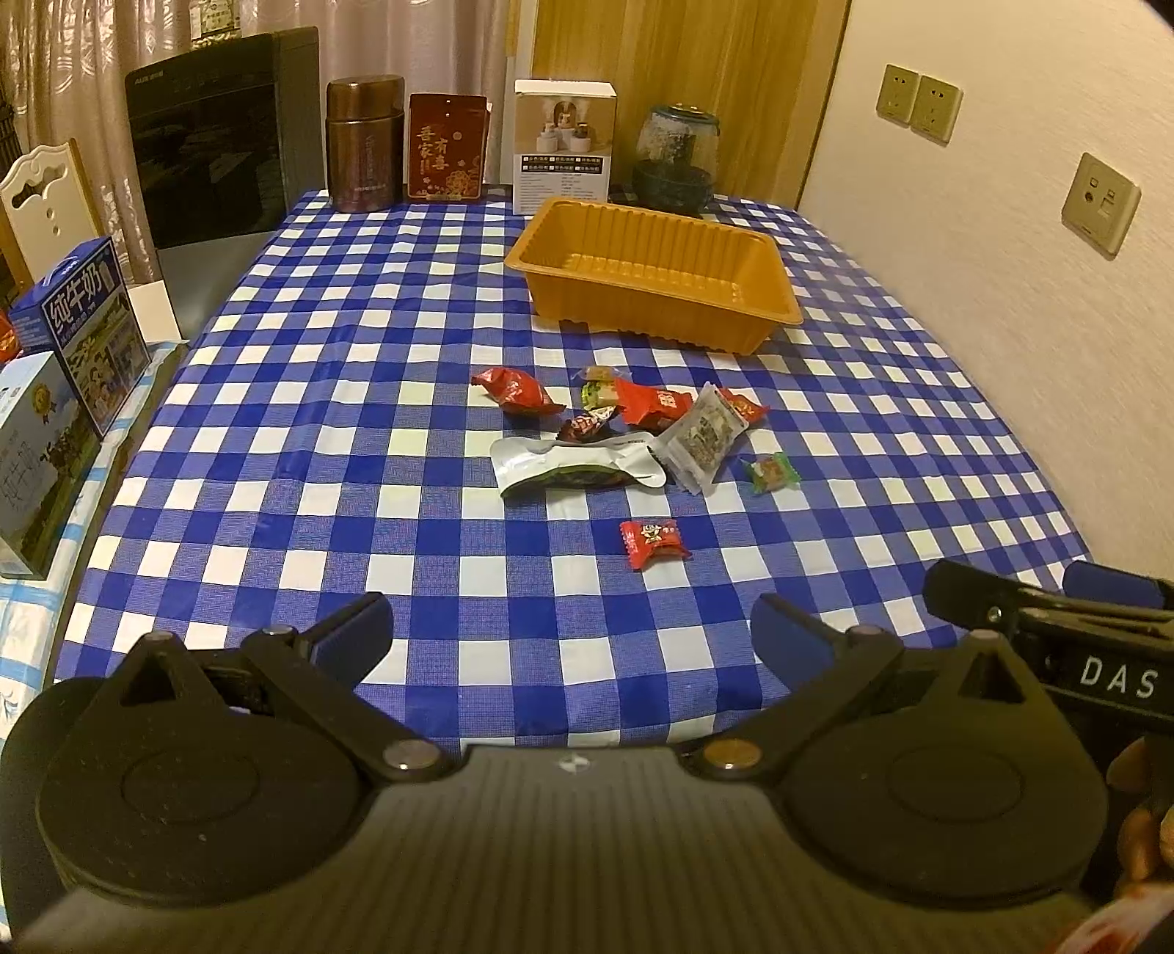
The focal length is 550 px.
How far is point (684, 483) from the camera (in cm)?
37.6
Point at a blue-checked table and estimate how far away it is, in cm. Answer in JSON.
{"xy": [329, 455], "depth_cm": 36.6}
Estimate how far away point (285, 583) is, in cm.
29.0
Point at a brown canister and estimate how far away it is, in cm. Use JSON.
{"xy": [365, 142], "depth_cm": 61.0}
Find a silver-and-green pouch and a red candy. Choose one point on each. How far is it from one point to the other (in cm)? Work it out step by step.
Silver-and-green pouch: pixel (573, 470), depth ≈ 35.5 cm
Red candy: pixel (652, 540), depth ≈ 33.2 cm
Difference in the image plane ≈ 6.5 cm
Depth difference = 35.5 - 33.2 = 2.3 cm
Distance = √(difference in the image plane² + depth difference²) = √(6.5² + 2.3²) = 6.9 cm
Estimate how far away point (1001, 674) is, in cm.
6.8
